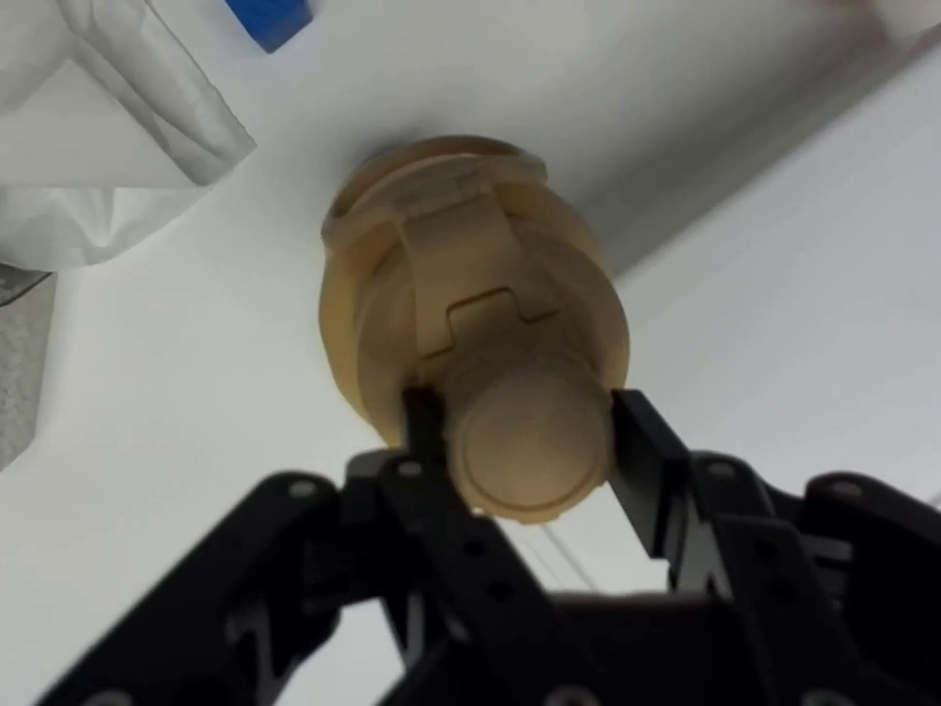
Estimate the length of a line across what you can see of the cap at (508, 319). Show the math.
True size ≈ 7.7 cm
Opposite edges: (337, 387), (609, 280)
Size in pixels = √((609 - 337)² + (387 - 280)²) = 292 px
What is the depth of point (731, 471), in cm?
12.5
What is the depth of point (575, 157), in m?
0.389
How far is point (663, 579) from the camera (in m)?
0.339
